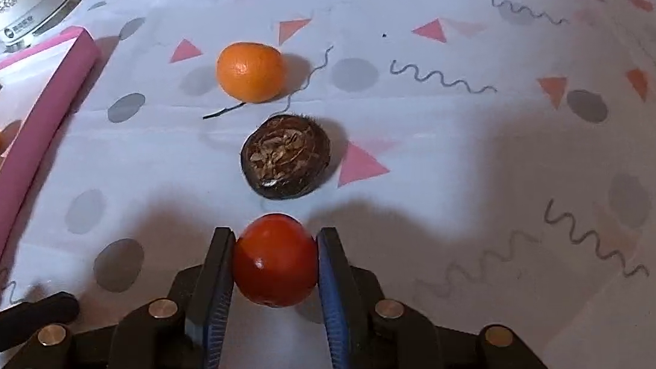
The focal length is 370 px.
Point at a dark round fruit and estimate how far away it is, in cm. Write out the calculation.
Position in the image: (286, 157)
Edge pixels: (254, 190), (319, 124)
Apparent span = √((319 - 254)² + (190 - 124)²) = 93 px
Physical span ≈ 4.3 cm
Distance from the camera = focal length × physical span / apparent span = 370 × 4.3 / 93 = 17.1 cm
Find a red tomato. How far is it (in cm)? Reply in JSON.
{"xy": [276, 261], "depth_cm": 10.6}
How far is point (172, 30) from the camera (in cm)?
30.1
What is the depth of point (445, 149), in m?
0.174
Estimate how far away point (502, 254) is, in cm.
13.2
